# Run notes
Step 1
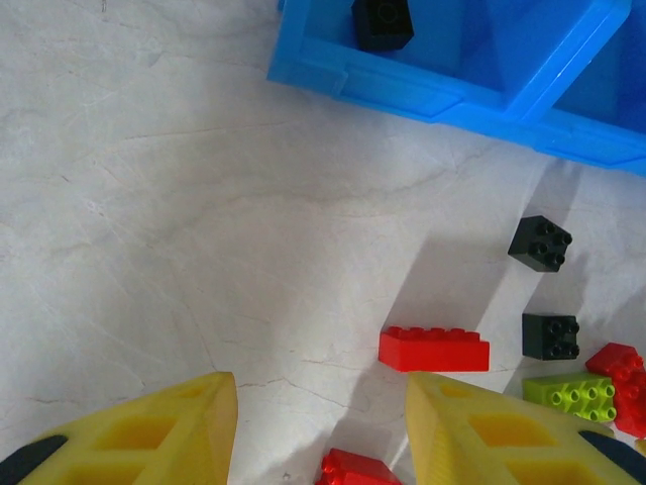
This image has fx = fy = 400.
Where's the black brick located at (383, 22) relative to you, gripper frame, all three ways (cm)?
4.2 to the right, 8.9 up and 22.2 forward

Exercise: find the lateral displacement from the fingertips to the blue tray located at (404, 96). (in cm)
5.3 to the right

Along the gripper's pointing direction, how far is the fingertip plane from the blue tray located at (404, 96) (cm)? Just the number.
18.9

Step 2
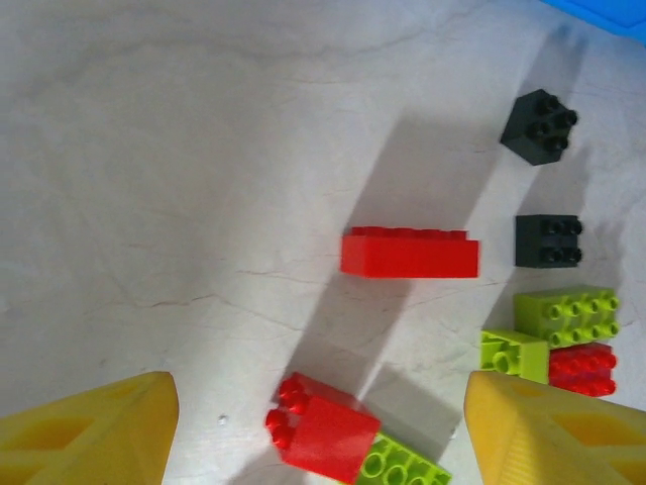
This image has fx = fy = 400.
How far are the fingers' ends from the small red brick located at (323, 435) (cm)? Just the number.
9.5

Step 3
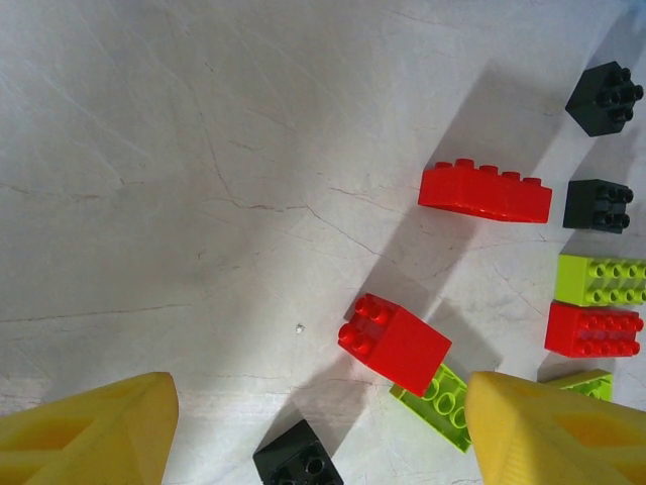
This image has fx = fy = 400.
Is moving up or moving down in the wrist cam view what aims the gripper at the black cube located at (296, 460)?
down

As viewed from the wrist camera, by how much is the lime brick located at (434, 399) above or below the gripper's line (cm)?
10.3 down

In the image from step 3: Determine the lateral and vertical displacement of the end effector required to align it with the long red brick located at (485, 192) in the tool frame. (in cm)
8.2 to the right and 0.9 up

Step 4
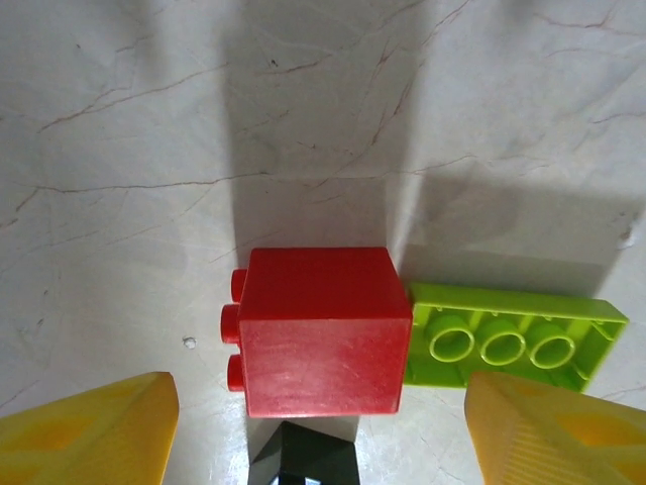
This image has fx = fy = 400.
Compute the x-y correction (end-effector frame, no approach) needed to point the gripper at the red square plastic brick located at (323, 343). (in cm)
0.1 to the right and 1.4 up

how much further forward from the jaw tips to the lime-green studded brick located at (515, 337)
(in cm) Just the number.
2.5

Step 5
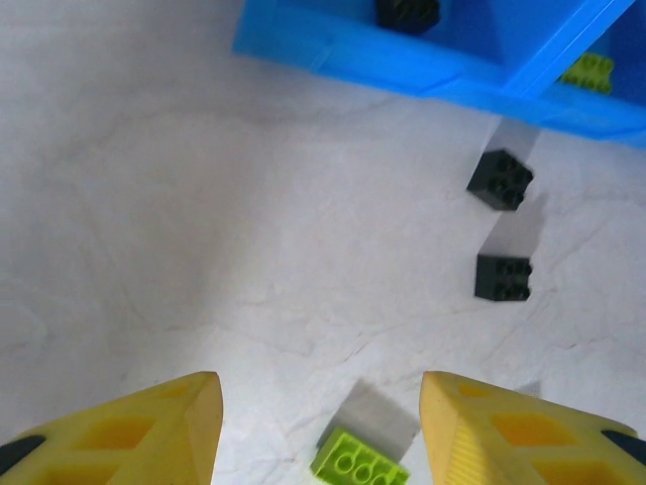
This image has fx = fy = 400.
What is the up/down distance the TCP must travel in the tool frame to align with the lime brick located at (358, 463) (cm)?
16.4 down

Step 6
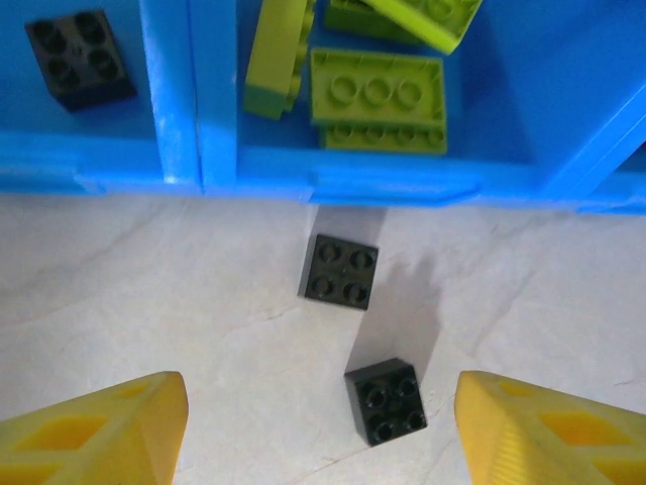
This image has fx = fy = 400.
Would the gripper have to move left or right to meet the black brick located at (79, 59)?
left

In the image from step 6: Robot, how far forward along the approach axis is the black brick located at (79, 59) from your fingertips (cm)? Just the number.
11.8

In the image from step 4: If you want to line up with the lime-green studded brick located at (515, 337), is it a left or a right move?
right

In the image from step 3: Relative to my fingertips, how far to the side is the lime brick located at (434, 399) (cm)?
6.5 to the right

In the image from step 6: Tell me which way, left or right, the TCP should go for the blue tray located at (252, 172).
left

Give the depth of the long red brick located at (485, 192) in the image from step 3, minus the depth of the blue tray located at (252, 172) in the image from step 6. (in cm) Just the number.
5.5

